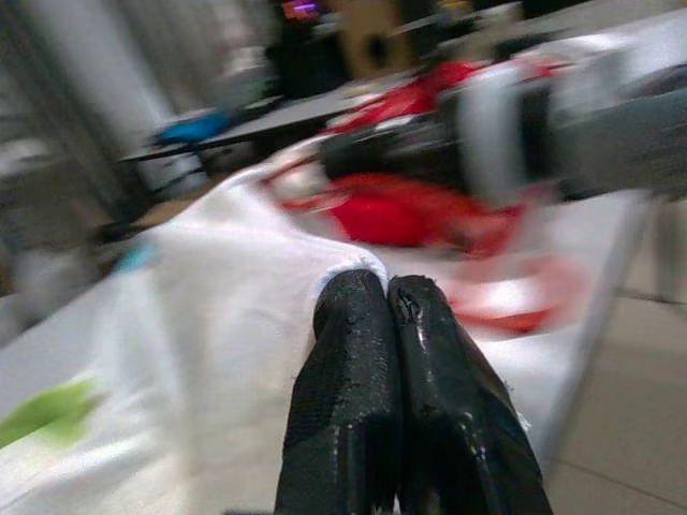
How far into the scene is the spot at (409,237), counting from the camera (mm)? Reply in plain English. The camera is separated from the spot at (409,237) by 454 millimeters.
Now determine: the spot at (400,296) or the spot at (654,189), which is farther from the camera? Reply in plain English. In this photo, of the spot at (400,296) and the spot at (654,189), the more distant one is the spot at (654,189).
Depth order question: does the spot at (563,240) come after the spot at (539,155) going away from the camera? Yes.
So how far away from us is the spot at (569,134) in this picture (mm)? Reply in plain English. In camera coordinates, the spot at (569,134) has a depth of 170 millimeters.
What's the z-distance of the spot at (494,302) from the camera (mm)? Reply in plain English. The spot at (494,302) sits 344 millimeters from the camera.
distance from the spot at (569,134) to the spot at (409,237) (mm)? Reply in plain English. The Euclidean distance from the spot at (569,134) to the spot at (409,237) measures 287 millimeters.
